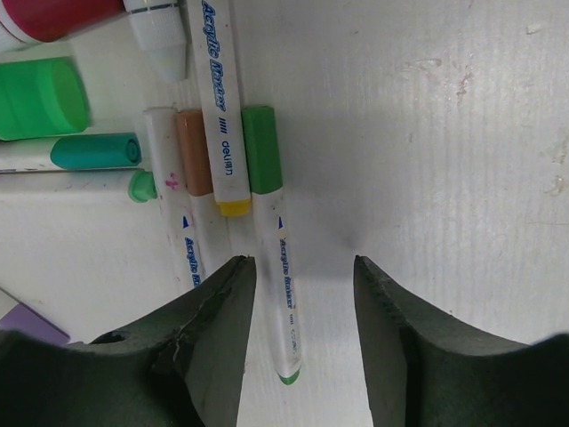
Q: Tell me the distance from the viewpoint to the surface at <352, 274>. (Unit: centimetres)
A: 16 cm
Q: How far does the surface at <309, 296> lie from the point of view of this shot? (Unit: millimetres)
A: 168 mm
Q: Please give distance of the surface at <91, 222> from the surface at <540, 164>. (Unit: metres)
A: 0.18 m
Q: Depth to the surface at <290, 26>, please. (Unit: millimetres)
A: 130 mm
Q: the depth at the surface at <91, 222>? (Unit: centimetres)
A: 17 cm
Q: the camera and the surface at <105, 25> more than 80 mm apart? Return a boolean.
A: true
